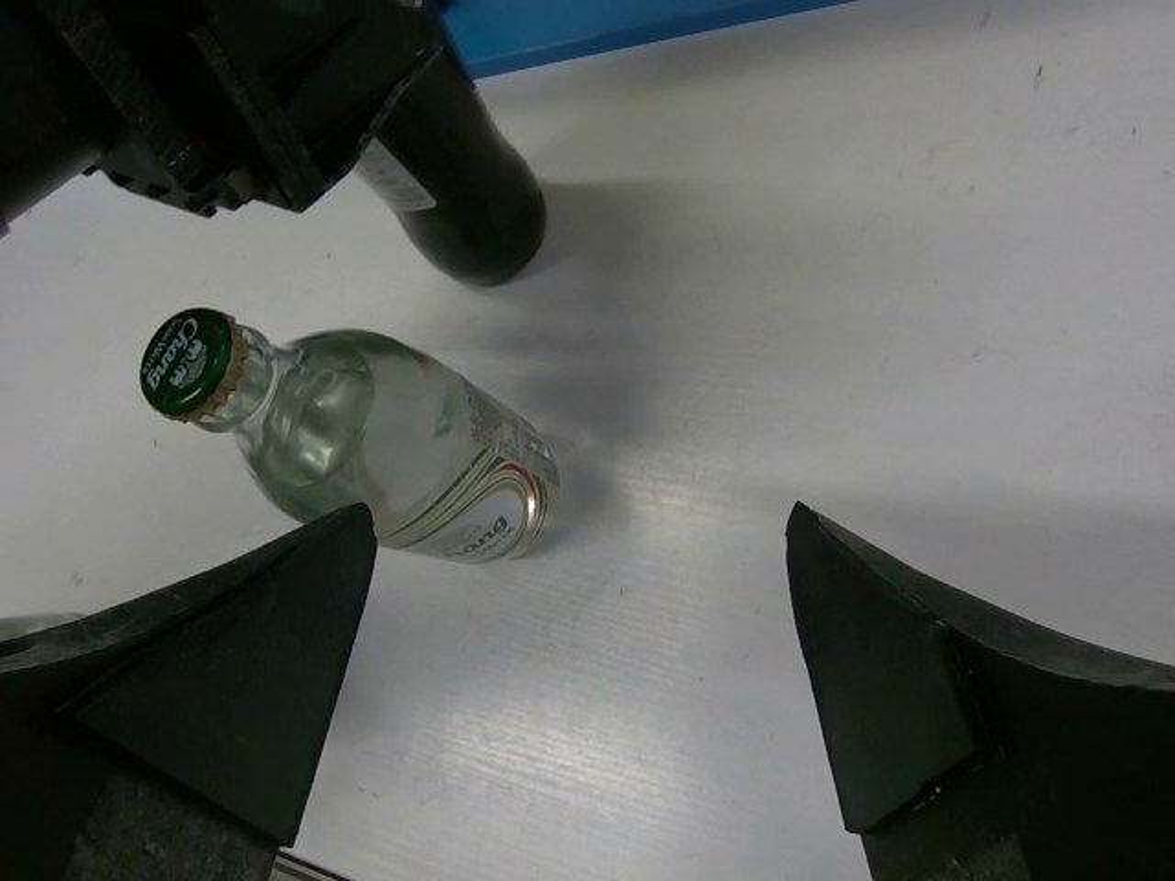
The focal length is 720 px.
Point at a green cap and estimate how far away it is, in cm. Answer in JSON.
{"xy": [193, 358], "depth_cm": 16.5}
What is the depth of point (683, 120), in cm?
34.2
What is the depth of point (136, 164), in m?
0.184
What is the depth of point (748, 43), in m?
0.341
